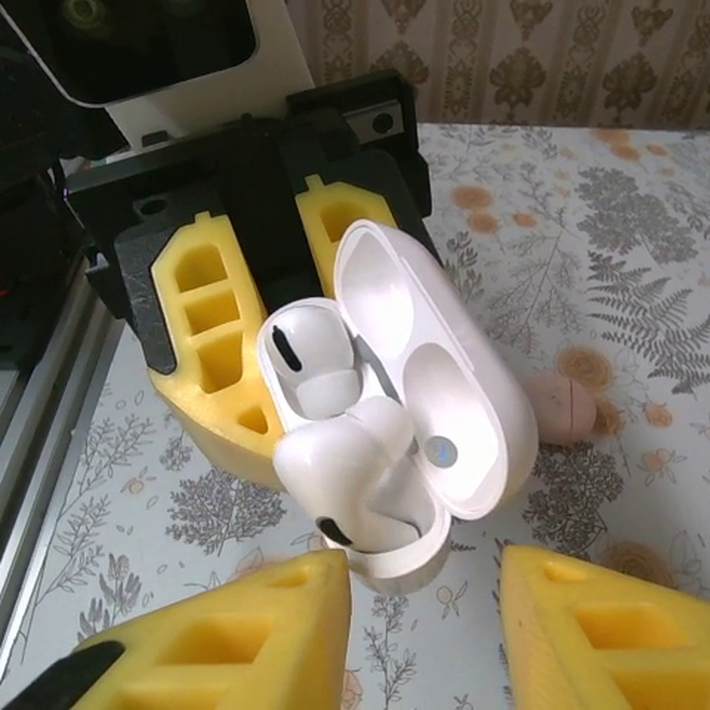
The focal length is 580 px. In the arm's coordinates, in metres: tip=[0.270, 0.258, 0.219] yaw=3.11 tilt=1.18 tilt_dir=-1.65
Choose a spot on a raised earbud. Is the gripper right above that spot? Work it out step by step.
Raised earbud: pixel (351, 474)
Where the gripper would land: (427, 574)
Error right in the image ~ -0.012 m
Error up in the image ~ 0.010 m
Image right, in the arm's axes = (cos(yaw), sin(yaw)) = (cos(3.11), sin(3.11)) = (-1.000, 0.032)
Image up, in the arm's axes = (-sin(yaw), cos(yaw)) = (-0.032, -1.000)
Move = error right * image right + error up * image up = -0.012 * (-1.000, 0.032) + 0.010 * (-0.032, -1.000) = (0.012, -0.010) m
Goal = tip + move = (0.270, 0.258) + (0.012, -0.010) = (0.282, 0.248) m
Distance to move = sqrt(0.012**2 + (-0.010)**2) = 0.016 m
Lined up (within 0.02 m)? 0.016 < 0.02, so yes
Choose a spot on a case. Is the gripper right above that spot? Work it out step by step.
Case: pixel (460, 428)
Where the gripper would land: (427, 574)
Error right in the image ~ 0.004 m
Error up in the image ~ 0.016 m
Image right, in the arm's axes = (cos(yaw), sin(yaw)) = (cos(3.11), sin(3.11)) = (-1.000, 0.032)
Image up, in the arm's axes = (-sin(yaw), cos(yaw)) = (-0.032, -1.000)
Move = error right * image right + error up * image up = 0.004 * (-1.000, 0.032) + 0.016 * (-0.032, -1.000) = (-0.005, -0.016) m
Goal = tip + move = (0.270, 0.258) + (-0.005, -0.016) = (0.265, 0.242) m
Distance to move = sqrt((-0.005)**2 + (-0.016)**2) = 0.017 m
Lined up (within 0.02 m)? 0.017 < 0.02, so yes
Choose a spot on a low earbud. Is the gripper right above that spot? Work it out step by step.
Low earbud: pixel (305, 370)
Where the gripper would land: (427, 574)
Error right in the image ~ -0.022 m
Error up in the image ~ 0.031 m
Image right, in the arm's axes = (cos(yaw), sin(yaw)) = (cos(3.11), sin(3.11)) = (-1.000, 0.032)
Image up, in the arm's axes = (-sin(yaw), cos(yaw)) = (-0.032, -1.000)
Move = error right * image right + error up * image up = -0.022 * (-1.000, 0.032) + 0.031 * (-0.032, -1.000) = (0.021, -0.032) m
Goal = tip + move = (0.270, 0.258) + (0.021, -0.032) = (0.291, 0.226) m
Distance to move = sqrt(0.021**2 + (-0.032)**2) = 0.038 m
Lined up (within 0.02 m)? 0.038 >= 0.02, so no
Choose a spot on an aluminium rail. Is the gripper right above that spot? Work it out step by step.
Aluminium rail: pixel (2, 444)
Where the gripper would land: (427, 574)
Error right in the image ~ -0.227 m
Error up in the image ~ 0.156 m
Image right, in the arm's axes = (cos(yaw), sin(yaw)) = (cos(3.11), sin(3.11)) = (-1.000, 0.032)
Image up, in the arm's axes = (-sin(yaw), cos(yaw)) = (-0.032, -1.000)
Move = error right * image right + error up * image up = -0.227 * (-1.000, 0.032) + 0.156 * (-0.032, -1.000) = (0.222, -0.163) m
Goal = tip + move = (0.270, 0.258) + (0.222, -0.163) = (0.492, 0.095) m
Distance to move = sqrt(0.222**2 + (-0.163)**2) = 0.275 m
Lined up (within 0.02 m)? 0.275 >= 0.02, so no
